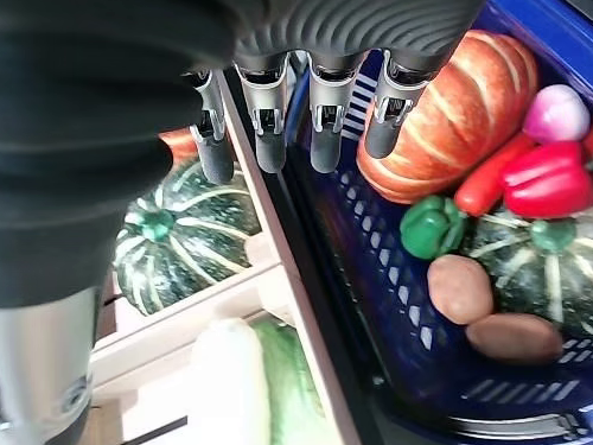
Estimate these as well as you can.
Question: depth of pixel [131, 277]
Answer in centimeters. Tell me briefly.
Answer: Approximately 47.2 centimeters.

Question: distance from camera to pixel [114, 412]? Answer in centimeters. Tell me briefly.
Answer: Roughly 50.9 centimeters.

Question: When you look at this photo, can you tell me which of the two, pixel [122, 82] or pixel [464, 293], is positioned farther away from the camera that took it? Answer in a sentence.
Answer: Pixel [464, 293] is deeper.

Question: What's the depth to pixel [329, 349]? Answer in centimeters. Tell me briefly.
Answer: 34.7 centimeters, roughly.

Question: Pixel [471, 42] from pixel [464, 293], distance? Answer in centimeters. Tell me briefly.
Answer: Roughly 27.7 centimeters.

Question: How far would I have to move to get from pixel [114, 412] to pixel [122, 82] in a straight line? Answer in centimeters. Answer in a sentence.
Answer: My estimate is 58.4 centimeters.

